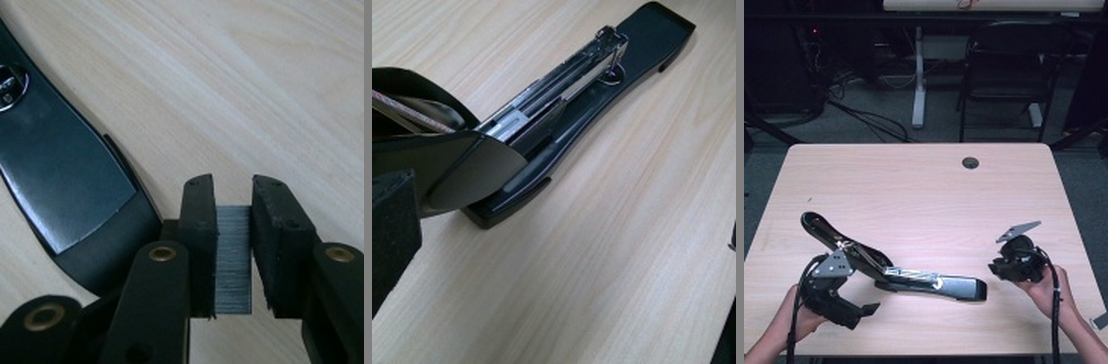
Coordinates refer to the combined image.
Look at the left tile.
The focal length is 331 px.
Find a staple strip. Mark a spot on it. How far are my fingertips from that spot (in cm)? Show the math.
Where the fingertips would meet: pixel (230, 200), depth ≈ 11.2 cm
Staple strip: pixel (232, 258), depth ≈ 9.5 cm
Forward = object depth − fingertip depth = 9.5 − 11.2 = -1.7 cm
Right of the fingertips ≈ -0.1 cm
Down from the fingertips ≈ 1.6 cm
Total distance = √(forward² + right² + down²) = √((-1.7)² + (-0.1)² + 1.6²) = 2.3 cm
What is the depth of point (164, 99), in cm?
16.7
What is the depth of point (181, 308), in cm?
5.5
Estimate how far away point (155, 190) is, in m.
0.154
